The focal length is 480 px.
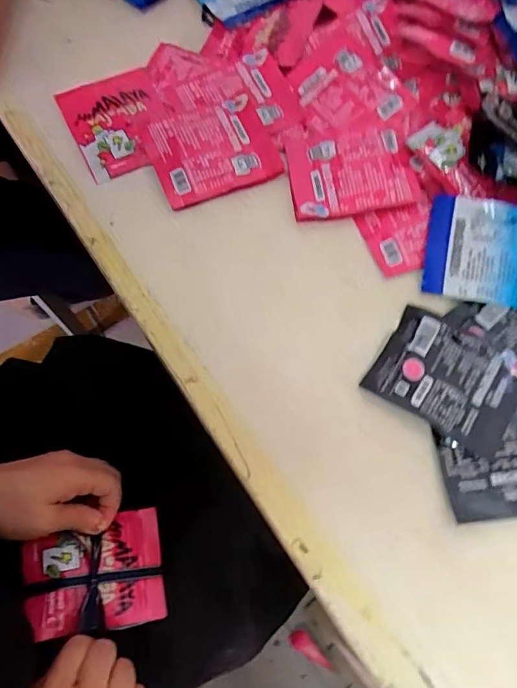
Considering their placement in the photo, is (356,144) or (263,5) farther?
(263,5)

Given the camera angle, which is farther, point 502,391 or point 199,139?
point 199,139

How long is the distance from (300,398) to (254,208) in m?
0.179

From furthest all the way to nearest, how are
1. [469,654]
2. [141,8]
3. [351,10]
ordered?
[141,8] > [351,10] > [469,654]

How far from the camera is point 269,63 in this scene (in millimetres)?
474

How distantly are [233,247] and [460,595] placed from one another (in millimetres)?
310

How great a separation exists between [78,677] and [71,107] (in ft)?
1.534

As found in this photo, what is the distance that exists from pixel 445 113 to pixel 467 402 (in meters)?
0.268

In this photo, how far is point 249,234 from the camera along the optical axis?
0.423 meters

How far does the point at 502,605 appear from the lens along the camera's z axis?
31.3 centimetres

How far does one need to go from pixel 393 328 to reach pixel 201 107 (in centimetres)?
27.5

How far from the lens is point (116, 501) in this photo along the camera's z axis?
411 mm

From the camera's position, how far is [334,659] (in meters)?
0.914

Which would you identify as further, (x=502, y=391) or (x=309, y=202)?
(x=309, y=202)

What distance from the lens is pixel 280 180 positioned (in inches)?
17.41

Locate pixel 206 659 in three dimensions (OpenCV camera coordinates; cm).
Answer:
(-5.1, 31.3, 47.9)

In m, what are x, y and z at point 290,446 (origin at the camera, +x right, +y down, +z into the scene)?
(0.024, 0.076, 0.355)

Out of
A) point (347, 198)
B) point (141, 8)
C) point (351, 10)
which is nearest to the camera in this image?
point (347, 198)

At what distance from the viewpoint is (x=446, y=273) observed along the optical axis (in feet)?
1.331

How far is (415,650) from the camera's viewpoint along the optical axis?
0.304 m

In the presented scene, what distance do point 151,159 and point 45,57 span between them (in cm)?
27.4

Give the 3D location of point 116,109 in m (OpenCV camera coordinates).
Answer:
(-0.134, -0.222, 0.462)

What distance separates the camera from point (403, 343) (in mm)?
384
